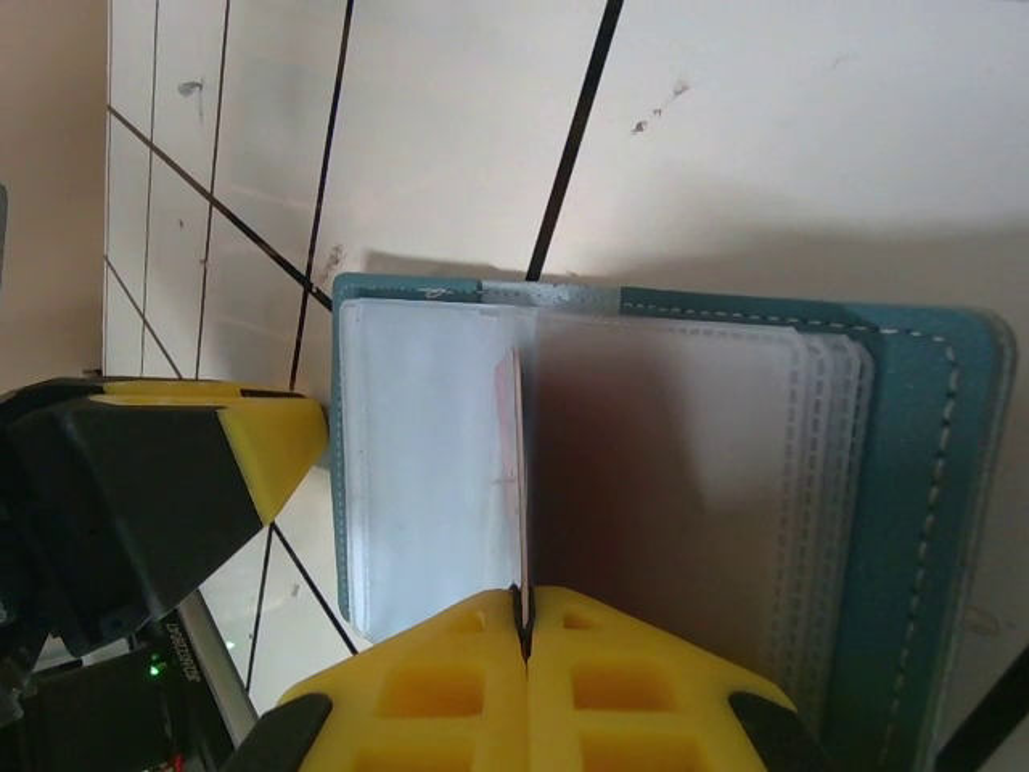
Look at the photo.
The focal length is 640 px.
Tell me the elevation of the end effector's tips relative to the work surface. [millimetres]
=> 33 mm
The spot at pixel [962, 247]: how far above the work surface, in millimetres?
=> 0 mm
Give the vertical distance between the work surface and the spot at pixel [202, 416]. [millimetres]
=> 44 mm
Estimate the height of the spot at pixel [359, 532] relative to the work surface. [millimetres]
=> 24 mm
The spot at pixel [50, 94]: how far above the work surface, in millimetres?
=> 21 mm
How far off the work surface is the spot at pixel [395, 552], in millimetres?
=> 22 mm
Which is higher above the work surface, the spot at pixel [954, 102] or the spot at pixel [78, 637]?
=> The spot at pixel [78, 637]
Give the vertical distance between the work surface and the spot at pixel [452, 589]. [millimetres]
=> 19 mm
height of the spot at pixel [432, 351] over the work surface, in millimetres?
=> 18 mm
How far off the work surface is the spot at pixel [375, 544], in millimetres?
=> 23 mm
